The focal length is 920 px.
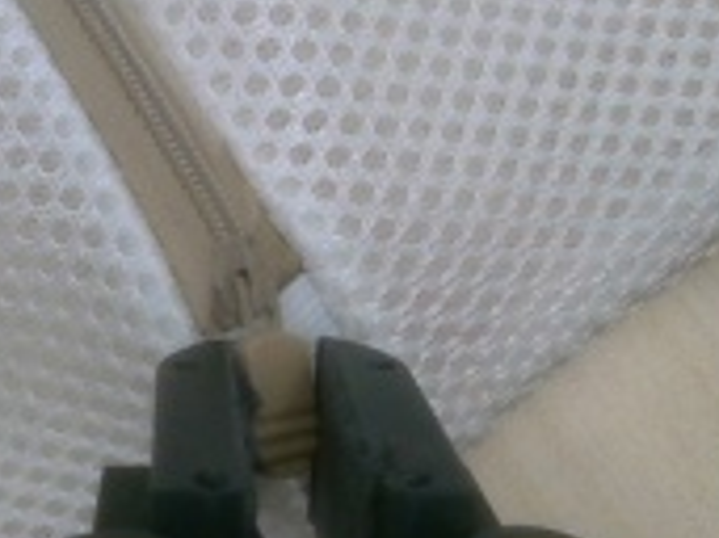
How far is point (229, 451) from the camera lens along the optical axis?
79 mm

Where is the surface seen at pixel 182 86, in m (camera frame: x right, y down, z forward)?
(-0.024, -0.024, 0.123)

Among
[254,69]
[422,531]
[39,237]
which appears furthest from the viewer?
[254,69]

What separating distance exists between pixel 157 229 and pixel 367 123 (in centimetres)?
3.8

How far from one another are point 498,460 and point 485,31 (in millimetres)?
61

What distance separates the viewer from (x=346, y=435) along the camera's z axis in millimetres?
86

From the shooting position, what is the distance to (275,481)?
0.348 ft

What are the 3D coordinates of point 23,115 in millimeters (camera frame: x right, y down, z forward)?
(-43, -20, 113)

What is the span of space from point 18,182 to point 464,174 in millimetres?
63

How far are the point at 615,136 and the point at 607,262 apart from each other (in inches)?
0.71

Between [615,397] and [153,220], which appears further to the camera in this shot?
[615,397]

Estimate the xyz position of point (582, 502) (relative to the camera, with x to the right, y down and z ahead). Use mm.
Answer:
(31, 34, 136)

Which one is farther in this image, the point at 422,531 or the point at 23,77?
the point at 23,77

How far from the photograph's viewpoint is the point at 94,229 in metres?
0.107

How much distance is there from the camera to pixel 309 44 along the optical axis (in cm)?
13.5

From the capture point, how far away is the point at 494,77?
5.48 inches

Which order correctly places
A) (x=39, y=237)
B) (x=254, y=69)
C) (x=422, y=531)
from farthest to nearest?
(x=254, y=69) > (x=39, y=237) > (x=422, y=531)

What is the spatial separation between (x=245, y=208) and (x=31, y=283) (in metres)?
0.028

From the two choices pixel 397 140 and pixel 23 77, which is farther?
pixel 397 140

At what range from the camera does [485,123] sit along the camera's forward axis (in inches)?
5.44

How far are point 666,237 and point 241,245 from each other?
0.064m

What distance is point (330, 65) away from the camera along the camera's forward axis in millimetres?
136

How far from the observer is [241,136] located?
12.2cm
